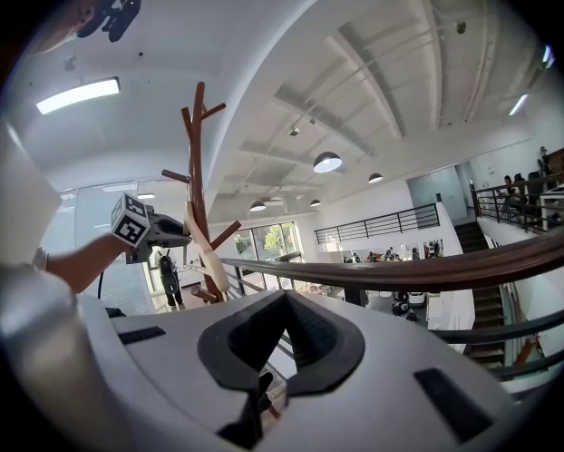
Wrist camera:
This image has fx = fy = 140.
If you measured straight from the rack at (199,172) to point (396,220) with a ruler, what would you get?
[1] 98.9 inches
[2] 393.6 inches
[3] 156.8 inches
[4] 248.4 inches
4
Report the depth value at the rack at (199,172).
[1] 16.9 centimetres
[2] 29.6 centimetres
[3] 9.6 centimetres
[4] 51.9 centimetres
2
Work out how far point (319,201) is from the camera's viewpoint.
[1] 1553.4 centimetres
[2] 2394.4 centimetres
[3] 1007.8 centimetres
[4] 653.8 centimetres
4
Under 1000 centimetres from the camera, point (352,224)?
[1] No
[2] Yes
2
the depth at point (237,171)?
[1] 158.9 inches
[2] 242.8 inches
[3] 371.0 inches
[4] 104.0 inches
1
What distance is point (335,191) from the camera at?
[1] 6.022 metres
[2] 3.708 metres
1
